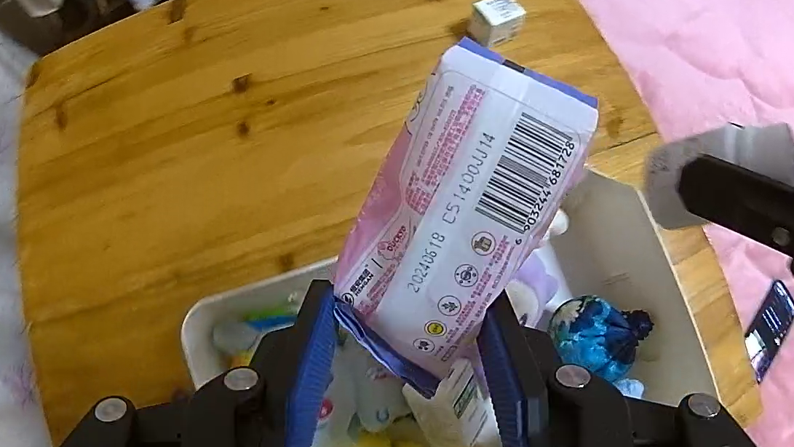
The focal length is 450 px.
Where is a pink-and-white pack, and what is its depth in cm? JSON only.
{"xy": [488, 150], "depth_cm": 9.6}
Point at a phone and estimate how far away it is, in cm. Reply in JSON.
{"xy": [767, 330], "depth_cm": 45.2}
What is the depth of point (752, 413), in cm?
29.0
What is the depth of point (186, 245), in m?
0.34
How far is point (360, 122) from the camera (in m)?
0.38
